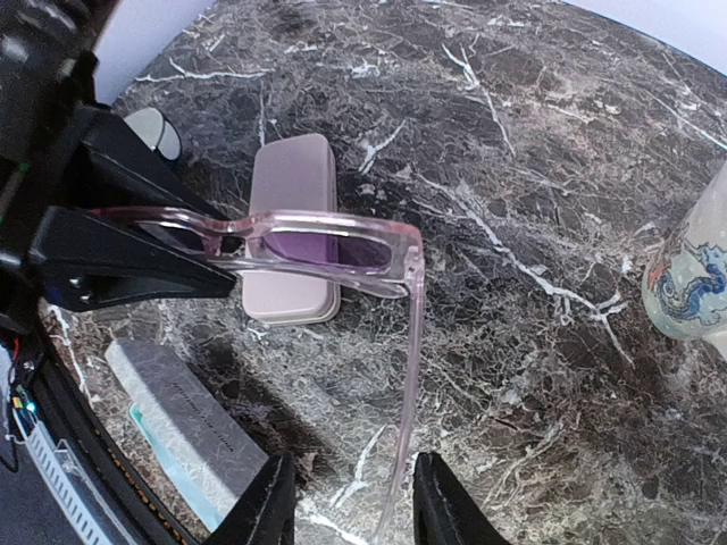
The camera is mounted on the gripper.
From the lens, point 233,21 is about 504 mm away.
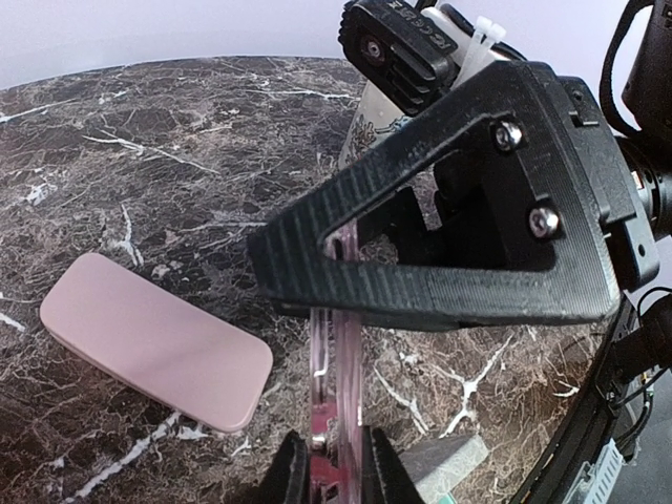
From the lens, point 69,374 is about 198 mm away.
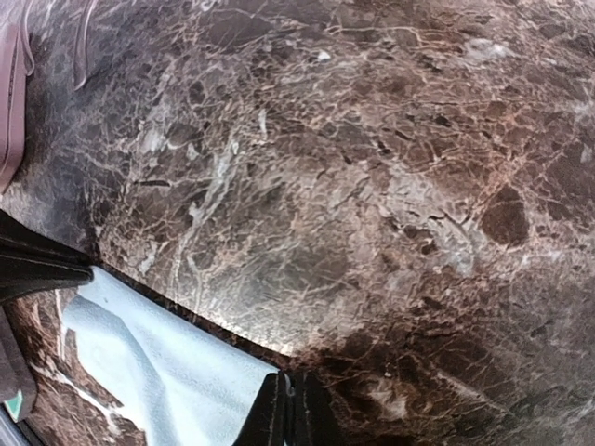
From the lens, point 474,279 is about 81 mm away.
